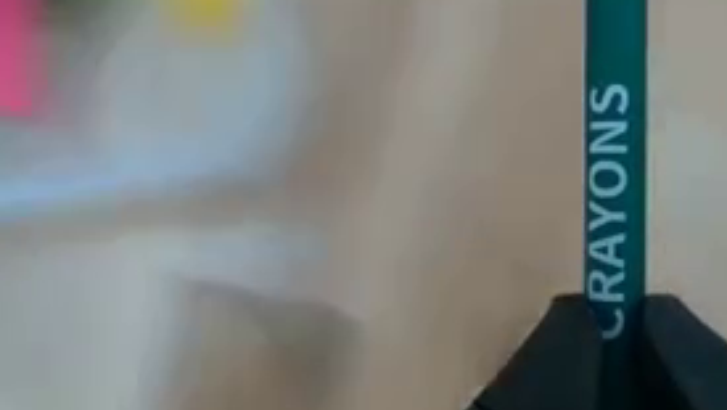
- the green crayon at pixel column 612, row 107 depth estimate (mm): 92
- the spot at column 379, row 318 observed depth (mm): 178
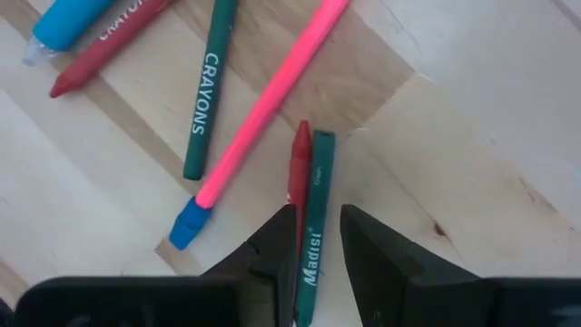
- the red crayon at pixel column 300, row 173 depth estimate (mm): 111
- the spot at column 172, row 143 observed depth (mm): 128
